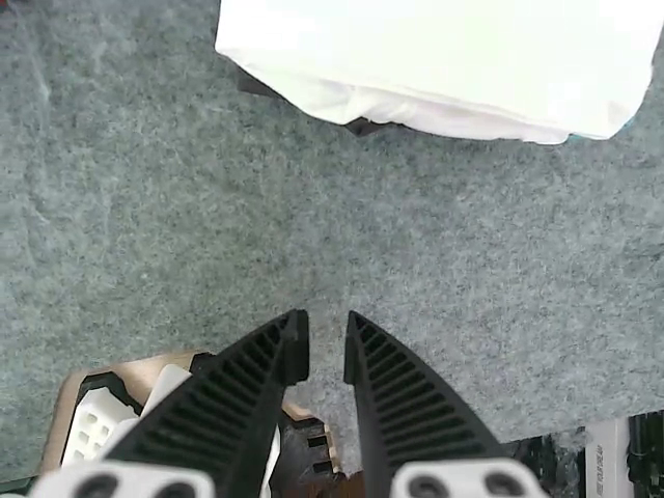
how far away is the point at (452,252) from the camera in this shot
In mm, please. Answer in JSON.
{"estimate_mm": 240}
Work out how much farther the point at (454,230) lies from the camera than the point at (467,16) does. In mm, please. Answer in JSON.
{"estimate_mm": 85}
The point at (170,43) vs the point at (302,275), which is nearer the lens? Answer in JSON.
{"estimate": "point at (170,43)"}
Looking at this photo, would you say the point at (527,378) is nearer to the camera than the point at (222,199)? Answer in JSON.
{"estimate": false}
